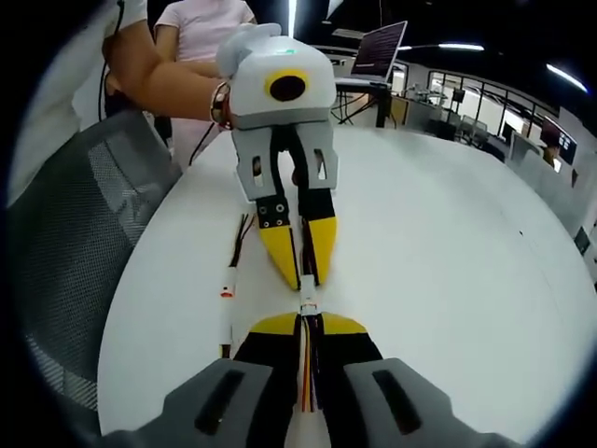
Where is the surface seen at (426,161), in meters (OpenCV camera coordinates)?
(0.274, -0.148, 0.364)

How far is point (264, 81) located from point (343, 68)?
590.3cm

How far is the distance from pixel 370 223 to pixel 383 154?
0.774ft

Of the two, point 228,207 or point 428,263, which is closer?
point 428,263

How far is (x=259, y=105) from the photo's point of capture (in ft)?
0.37

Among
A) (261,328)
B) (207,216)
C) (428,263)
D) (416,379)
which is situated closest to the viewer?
(416,379)

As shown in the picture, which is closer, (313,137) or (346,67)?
(313,137)

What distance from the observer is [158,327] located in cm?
11.2

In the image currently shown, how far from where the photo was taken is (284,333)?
0.269 ft

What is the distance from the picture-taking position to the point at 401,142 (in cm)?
45.1

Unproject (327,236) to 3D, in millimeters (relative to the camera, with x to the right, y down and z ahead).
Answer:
(17, 7, 140)

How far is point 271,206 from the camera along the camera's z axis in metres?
0.14

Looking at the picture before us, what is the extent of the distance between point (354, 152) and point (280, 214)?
0.946 ft

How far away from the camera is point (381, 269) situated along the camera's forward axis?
0.528ft

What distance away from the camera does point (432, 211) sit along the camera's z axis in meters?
0.22

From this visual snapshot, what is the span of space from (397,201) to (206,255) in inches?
9.23

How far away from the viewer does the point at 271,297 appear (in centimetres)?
14.2
